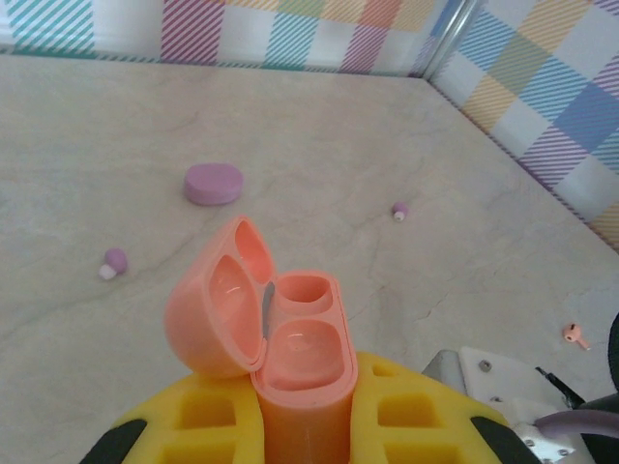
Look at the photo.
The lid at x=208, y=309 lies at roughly 6.3 cm from the camera.
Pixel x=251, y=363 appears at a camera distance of 7.0 cm.
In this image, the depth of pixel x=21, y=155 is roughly 35.1 cm.
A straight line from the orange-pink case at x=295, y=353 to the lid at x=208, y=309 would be 2.6 cm long.
